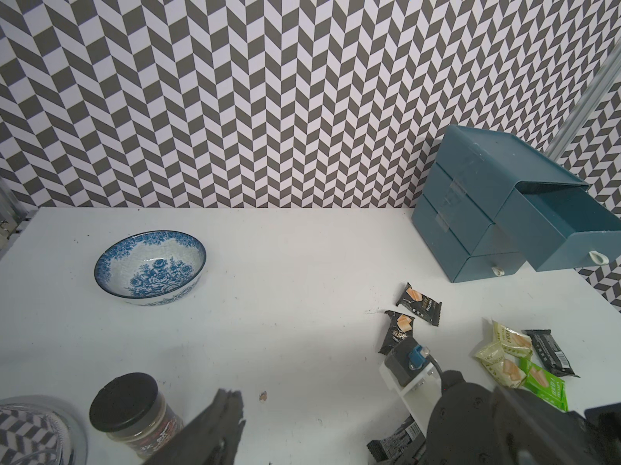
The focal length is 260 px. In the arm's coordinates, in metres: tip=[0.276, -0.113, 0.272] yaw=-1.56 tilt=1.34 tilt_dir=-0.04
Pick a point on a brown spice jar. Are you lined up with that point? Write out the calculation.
Brown spice jar: at (136, 415)
Where the gripper would land if it went straight down: below the picture
Offset right in the picture: about -0.140 m
Offset up in the picture: about 0.037 m
Picture right, in the arm's axes = (cos(yaw), sin(yaw)) = (cos(-1.56), sin(-1.56)) = (0.011, -1.000)
Picture up, in the arm's axes = (-sin(yaw), cos(yaw)) = (1.000, 0.011)
Move = offset right * picture right + offset up * picture up = -0.140 * (0.011, -1.000) + 0.037 * (1.000, 0.011) = (0.035, 0.140) m
Goal = tip + move = (0.276, -0.113) + (0.035, 0.140) = (0.311, 0.027) m
Distance to move = sqrt(0.035^2 + 0.140^2) = 0.144 m
Lined up (within 0.02 m)? 0.144 >= 0.02, so no
